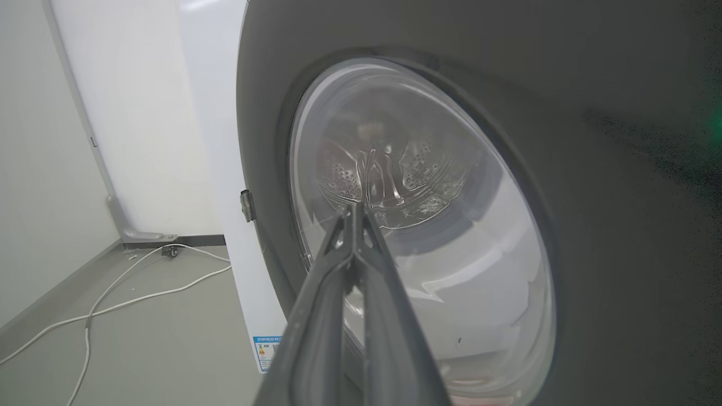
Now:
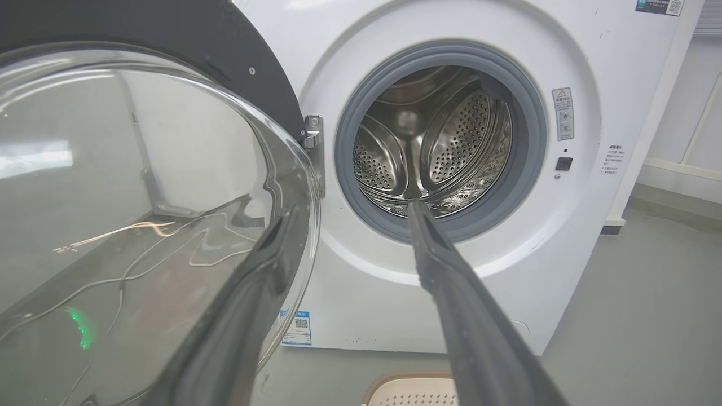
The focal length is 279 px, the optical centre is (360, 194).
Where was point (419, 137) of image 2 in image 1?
[389, 146]
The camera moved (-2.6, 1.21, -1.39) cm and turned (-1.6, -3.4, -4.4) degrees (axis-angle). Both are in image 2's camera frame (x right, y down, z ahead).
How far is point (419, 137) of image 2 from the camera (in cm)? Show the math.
Match in image 1: (389, 146)
Lens distortion: small
With the camera's turn undone = (389, 146) rotated by (1.6, 3.4, 4.4) degrees = (410, 141)
Disparity in x = 410 - 419 = -9 px, too small to triangulate
Estimated depth ≈ 81.0 cm
